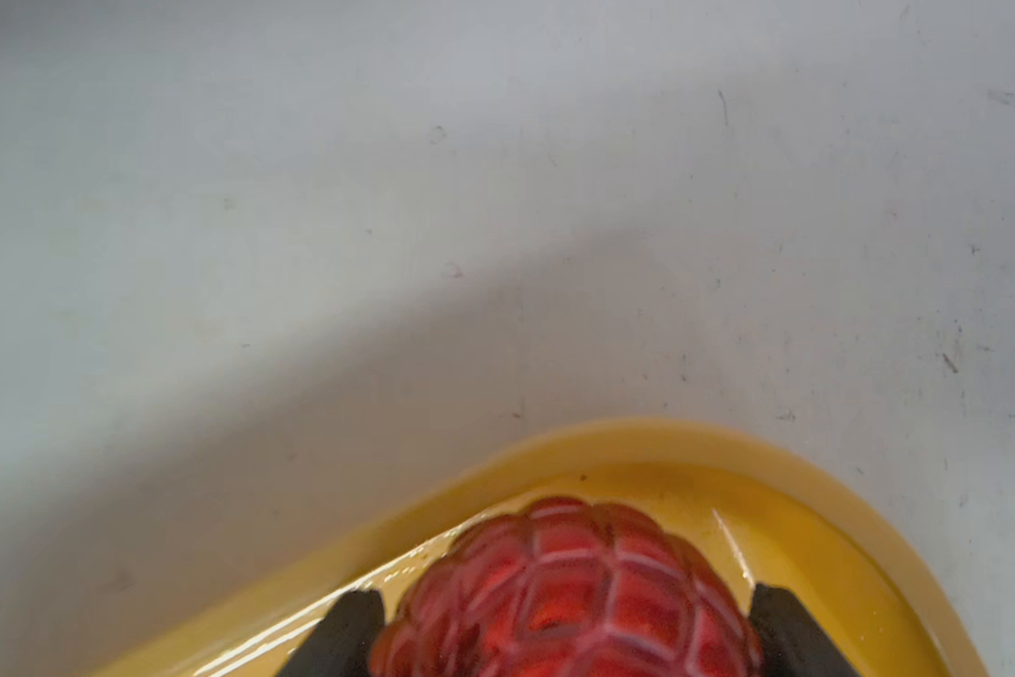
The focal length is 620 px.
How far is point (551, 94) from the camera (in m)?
0.157
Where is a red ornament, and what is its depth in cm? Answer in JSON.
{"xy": [564, 664], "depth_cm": 6.7}
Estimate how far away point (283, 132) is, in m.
0.157
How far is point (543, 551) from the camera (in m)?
0.074
